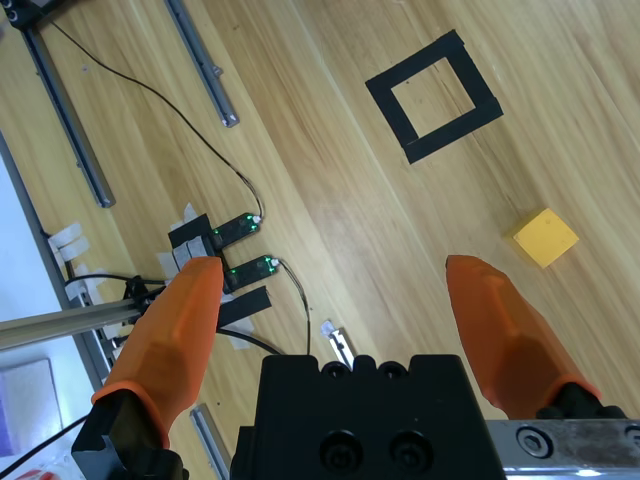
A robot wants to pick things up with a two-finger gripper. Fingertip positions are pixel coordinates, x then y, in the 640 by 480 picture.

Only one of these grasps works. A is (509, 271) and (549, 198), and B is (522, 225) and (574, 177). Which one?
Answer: A

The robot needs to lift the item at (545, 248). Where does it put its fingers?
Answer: [[508, 260], [560, 215]]

